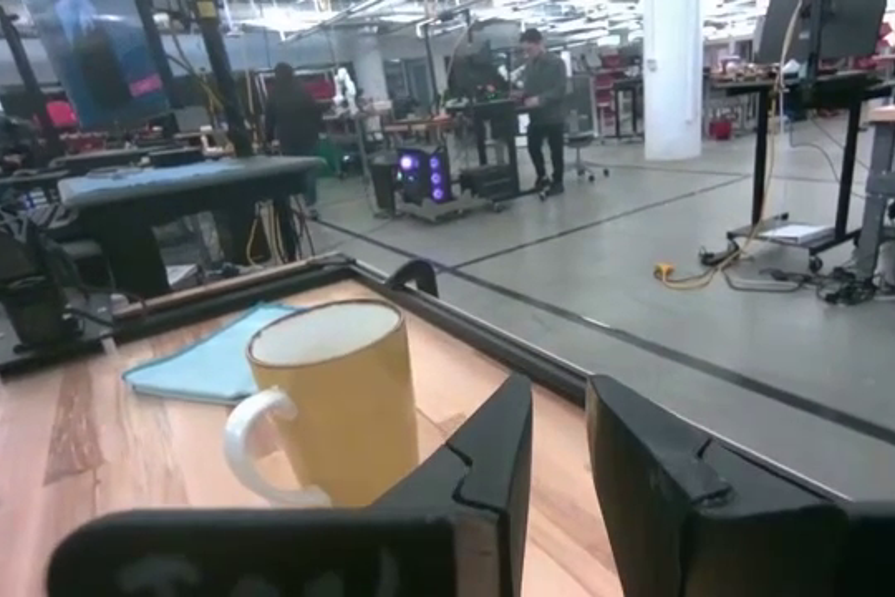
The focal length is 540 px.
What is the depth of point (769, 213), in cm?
363.0
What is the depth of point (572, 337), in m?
2.417
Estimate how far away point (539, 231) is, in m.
4.068
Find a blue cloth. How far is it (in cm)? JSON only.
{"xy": [203, 373], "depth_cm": 53.9}
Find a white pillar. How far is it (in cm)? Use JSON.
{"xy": [368, 68], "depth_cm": 512.1}
